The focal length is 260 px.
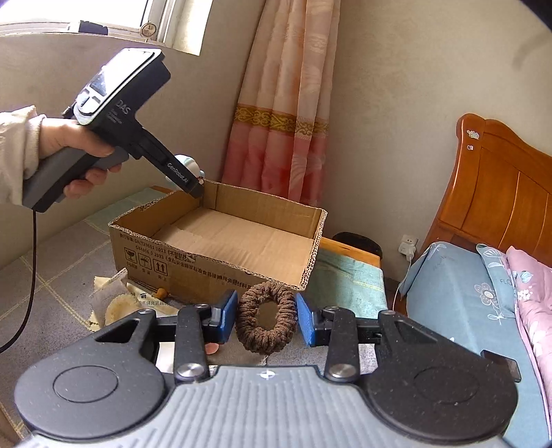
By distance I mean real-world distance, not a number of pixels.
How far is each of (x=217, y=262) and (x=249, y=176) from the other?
2.248ft

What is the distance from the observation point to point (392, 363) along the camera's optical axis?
2.36 inches

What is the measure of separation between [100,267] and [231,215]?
0.27 meters

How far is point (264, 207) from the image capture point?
0.48 m

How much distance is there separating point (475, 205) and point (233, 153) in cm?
102.8

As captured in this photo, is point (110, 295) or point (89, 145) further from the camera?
point (110, 295)

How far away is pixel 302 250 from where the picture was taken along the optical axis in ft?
1.42

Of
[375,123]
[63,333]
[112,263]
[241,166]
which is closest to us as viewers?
[63,333]

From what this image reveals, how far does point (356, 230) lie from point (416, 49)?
98.0 centimetres

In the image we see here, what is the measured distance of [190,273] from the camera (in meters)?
0.27

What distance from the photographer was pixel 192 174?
260mm

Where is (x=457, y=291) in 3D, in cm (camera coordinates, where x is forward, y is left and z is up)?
(62.7, -59.0, -17.3)

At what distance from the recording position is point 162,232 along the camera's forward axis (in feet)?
1.27

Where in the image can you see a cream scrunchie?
[119,310]

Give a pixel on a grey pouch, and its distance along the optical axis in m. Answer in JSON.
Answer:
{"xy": [107, 293], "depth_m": 0.243}

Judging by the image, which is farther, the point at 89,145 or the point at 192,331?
the point at 89,145

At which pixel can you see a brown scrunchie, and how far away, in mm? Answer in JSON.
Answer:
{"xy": [266, 341], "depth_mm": 130}

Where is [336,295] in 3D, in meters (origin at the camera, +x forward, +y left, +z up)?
(0.360, -0.100, -0.087)

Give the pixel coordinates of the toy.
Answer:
[188, 162]

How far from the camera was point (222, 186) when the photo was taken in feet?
1.58

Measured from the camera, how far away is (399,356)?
0.06m
